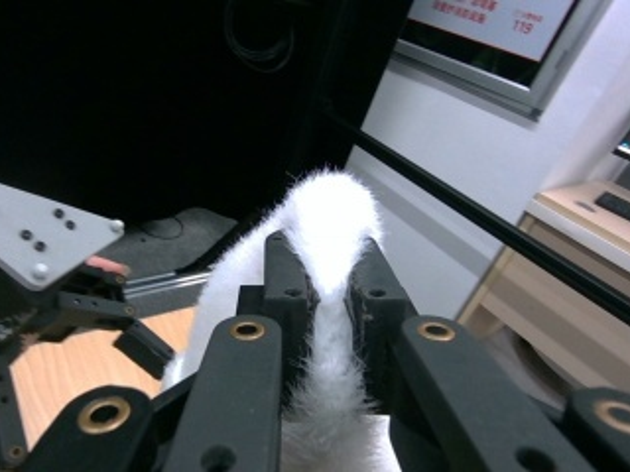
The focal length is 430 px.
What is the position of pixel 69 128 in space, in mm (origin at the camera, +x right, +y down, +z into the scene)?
(-771, -338, 1282)

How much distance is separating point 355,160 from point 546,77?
0.73 meters

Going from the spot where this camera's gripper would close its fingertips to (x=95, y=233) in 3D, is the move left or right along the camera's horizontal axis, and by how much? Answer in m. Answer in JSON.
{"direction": "left", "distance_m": 0.103}

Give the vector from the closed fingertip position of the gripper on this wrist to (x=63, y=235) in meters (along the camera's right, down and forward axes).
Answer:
(-0.110, -0.007, 0.067)

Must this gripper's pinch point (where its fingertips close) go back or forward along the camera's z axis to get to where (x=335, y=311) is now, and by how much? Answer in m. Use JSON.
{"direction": "back", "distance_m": 0.021}

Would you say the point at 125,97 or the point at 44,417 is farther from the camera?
the point at 125,97

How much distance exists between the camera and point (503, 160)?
4.266 ft

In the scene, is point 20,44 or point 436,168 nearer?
point 20,44

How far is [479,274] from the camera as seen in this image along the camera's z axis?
56.20 inches

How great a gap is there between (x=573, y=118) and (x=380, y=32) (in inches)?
22.35

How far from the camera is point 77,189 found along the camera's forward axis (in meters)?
1.45

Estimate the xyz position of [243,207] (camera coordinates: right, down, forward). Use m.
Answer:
(-0.318, -0.126, 1.867)

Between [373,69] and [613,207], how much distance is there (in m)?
0.81

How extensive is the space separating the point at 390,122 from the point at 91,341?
128.0cm

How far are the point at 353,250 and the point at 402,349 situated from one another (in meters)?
0.04

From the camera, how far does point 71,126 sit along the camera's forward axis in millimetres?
1278

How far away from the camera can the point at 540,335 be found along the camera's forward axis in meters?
1.35

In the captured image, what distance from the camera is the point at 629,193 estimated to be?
60.58 inches

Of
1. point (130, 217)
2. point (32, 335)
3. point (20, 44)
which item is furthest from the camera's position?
point (130, 217)

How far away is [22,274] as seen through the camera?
157 millimetres

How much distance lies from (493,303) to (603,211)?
1.348 feet

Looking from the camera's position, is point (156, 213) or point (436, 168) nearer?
point (436, 168)

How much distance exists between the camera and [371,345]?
82mm

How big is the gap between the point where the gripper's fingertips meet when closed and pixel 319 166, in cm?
146.4

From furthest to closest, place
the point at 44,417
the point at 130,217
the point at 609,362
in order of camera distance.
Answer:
1. the point at 130,217
2. the point at 609,362
3. the point at 44,417

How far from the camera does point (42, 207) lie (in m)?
0.18

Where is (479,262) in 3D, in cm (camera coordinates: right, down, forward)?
(52.5, 8.5, 142.1)
